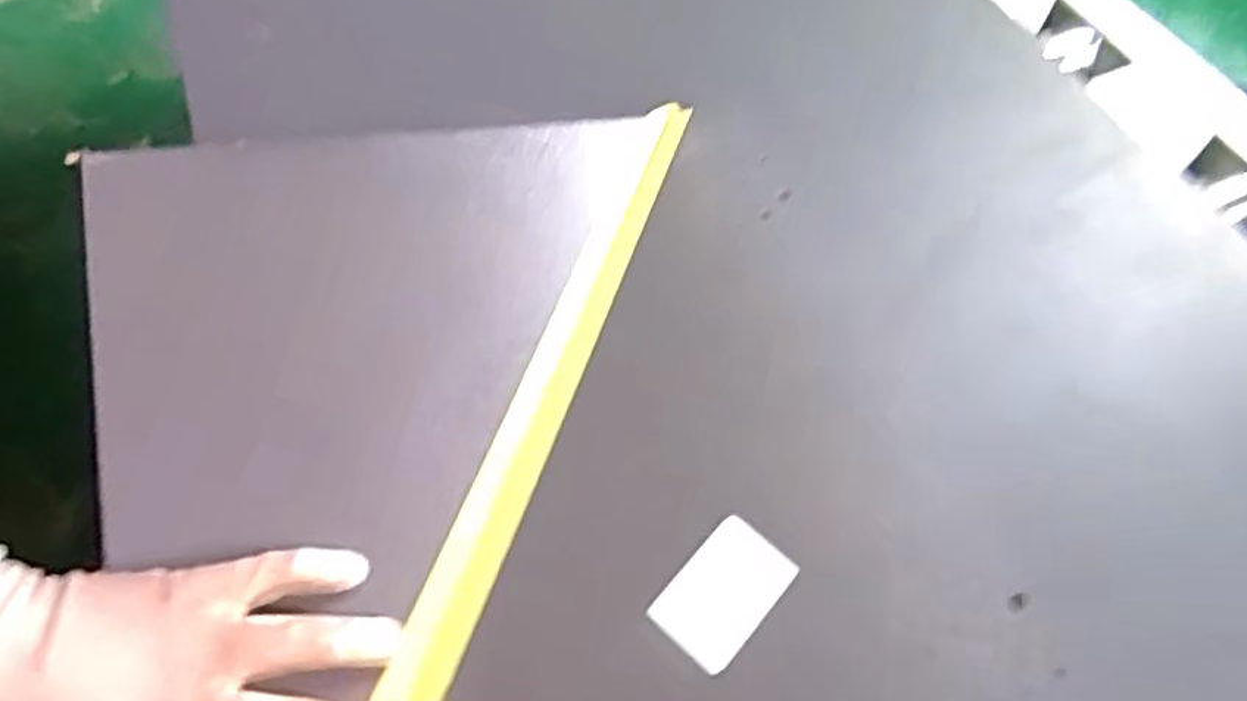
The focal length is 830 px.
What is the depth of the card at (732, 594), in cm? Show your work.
Endpoints: (770, 542), (680, 648)
True size ≈ 6.6 cm
Apparent size = √((770 - 680)² + (648 - 542)²) = 139 px
Distance from the camera = focal length · true size / apparent size = 830 · 6.6 / 139 = 39.4 cm
